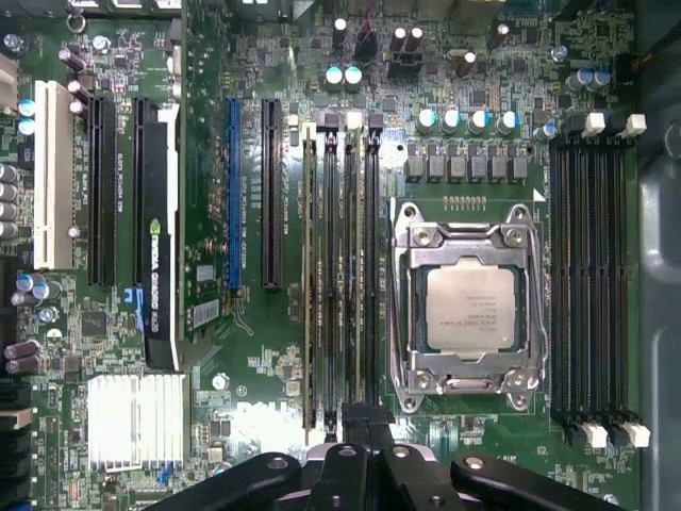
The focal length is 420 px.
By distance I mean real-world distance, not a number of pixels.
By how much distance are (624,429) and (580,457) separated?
29 mm

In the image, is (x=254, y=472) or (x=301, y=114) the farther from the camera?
(x=301, y=114)

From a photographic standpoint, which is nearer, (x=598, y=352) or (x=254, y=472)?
(x=254, y=472)

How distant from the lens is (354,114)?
7.50 inches

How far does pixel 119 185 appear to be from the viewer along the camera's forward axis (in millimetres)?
204

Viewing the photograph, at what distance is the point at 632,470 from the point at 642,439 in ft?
0.101

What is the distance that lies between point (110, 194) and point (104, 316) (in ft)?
0.195

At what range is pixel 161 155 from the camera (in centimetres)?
13.7

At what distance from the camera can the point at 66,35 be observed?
0.672 feet

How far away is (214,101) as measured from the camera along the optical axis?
16.8 cm

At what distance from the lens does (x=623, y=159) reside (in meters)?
0.210

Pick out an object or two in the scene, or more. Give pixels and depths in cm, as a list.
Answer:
- thin green ram stick (311, 286): 20.0 cm
- silver processor socket (464, 305): 20.3 cm

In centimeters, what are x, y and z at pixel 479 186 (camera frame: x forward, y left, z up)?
(21.1, -7.1, 3.8)

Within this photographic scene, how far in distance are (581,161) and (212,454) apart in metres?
0.232

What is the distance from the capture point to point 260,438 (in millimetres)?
206

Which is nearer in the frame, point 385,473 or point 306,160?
point 385,473

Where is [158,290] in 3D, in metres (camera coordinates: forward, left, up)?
(0.136, 0.059, -0.009)

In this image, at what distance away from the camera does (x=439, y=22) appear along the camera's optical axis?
0.690 feet
